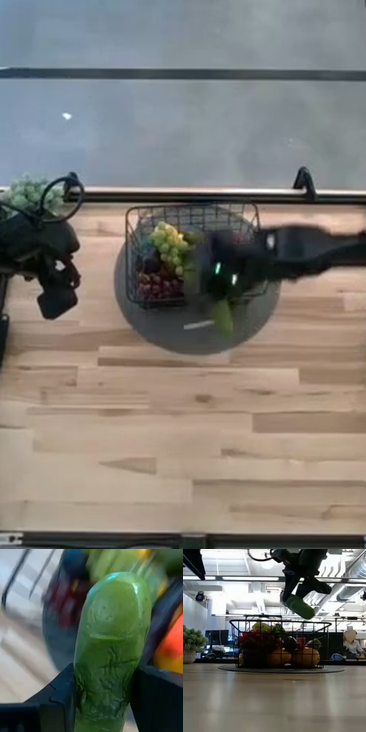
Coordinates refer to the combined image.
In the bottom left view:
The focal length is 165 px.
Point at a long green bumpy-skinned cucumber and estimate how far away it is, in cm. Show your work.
Position in the image: (109, 645)
Endpoints: (75, 646), (139, 659)
Span in pixels = sqrt((139 - 75)**2 + (659 - 646)**2) = 65 px
Actual span ~ 3.2 cm
Distance = focal length * actual span / span in pixels = 165 * 3.2 / 65 = 8.1 cm
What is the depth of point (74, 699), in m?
0.081
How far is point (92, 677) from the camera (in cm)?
8.2
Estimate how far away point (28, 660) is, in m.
0.329
